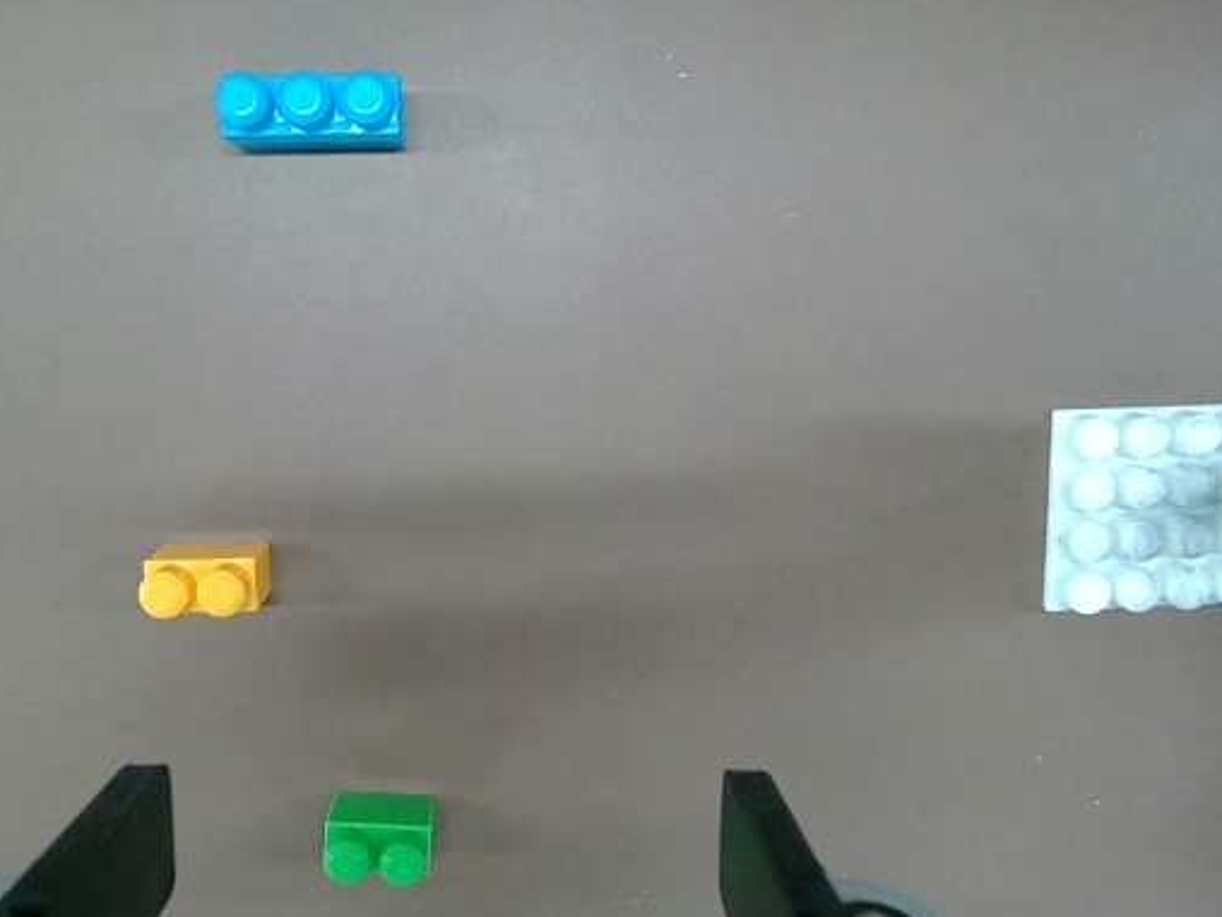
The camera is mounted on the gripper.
**Question:** Reading the image from its top edge downward, does the small orange-yellow plastic block at (x=191, y=578) come before the green brick at (x=376, y=831)?
**Answer:** Yes

**Question:** If the green brick at (x=376, y=831) were knocked directly away from the small orange-yellow plastic block at (x=191, y=578), would it slide toward the left or right edge of the picture?
**Answer:** Right

**Question:** If the robot pushed the small orange-yellow plastic block at (x=191, y=578) sideways toward the green brick at (x=376, y=831), would it push to the left or right, as seen by the camera?
**Answer:** Right

**Question:** Suppose the image is mirrored top-to-bottom; is the green brick at (x=376, y=831) then positioned lower in it than the small orange-yellow plastic block at (x=191, y=578)?
**Answer:** No

